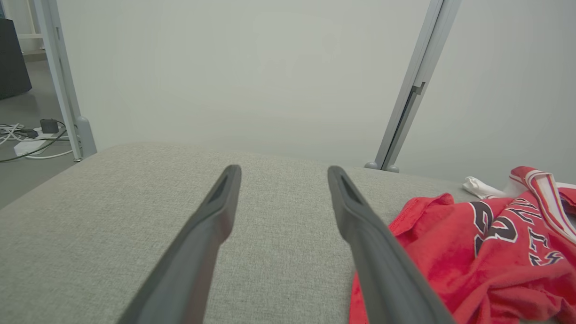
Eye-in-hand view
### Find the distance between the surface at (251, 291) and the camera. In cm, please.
Measured from the camera, the surface at (251, 291) is 19.3 cm away.

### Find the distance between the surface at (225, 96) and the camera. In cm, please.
Measured from the camera, the surface at (225, 96) is 66.5 cm away.

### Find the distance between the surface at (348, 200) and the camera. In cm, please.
Measured from the camera, the surface at (348, 200) is 8.2 cm away.

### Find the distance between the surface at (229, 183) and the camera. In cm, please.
Measured from the camera, the surface at (229, 183) is 9.3 cm away.

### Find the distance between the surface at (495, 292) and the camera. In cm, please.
Measured from the camera, the surface at (495, 292) is 18.6 cm away.

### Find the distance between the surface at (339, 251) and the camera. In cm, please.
Measured from the camera, the surface at (339, 251) is 23.7 cm away.

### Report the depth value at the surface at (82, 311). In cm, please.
The surface at (82, 311) sits 16.4 cm from the camera.

